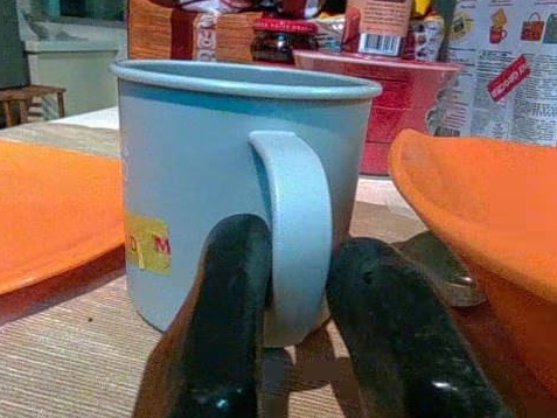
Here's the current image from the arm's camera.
what is distance of the handle at (x=293, y=224) to the camera
Measure in millimetres. A rough figure will do. Use a full sentence.
Relative to the camera, the handle at (x=293, y=224) sits at a depth of 95 mm.

Would you say pixel (x=294, y=22) lies more than 500 mm from where the camera is? (yes/no)
No

Where along the depth axis is pixel (x=385, y=230), counting from the camera, in millimetres? A rough figure will do. Use a full sentence.
Pixel (x=385, y=230) lies at roughly 246 mm from the camera.

how far is it pixel (x=385, y=230) to the handle at (x=293, y=224)
Measure in millimetres. A rough figure will do. Use a full sentence.
The estimated distance from the handle at (x=293, y=224) to pixel (x=385, y=230) is 160 mm.

Compute the norm of the vector from pixel (x=117, y=317) to pixel (x=493, y=36). Measure in millimetres. A rough figure will do. Use a full sentence.
Pixel (x=117, y=317) and pixel (x=493, y=36) sit about 359 mm from each other.

What depth would a depth sensor at the camera report for pixel (x=34, y=258), in millimetres? A rough figure will do. Use a full sentence.
The camera sees pixel (x=34, y=258) at a depth of 170 mm.

Give me the direct distance from pixel (x=69, y=148) to pixel (x=438, y=28). Measure in millimetres. A rough figure will do. Use a full sentence.
The 3D distance between pixel (x=69, y=148) and pixel (x=438, y=28) comes to 329 mm.

farther from camera: pixel (x=117, y=317) than pixel (x=493, y=36)? (yes/no)
No

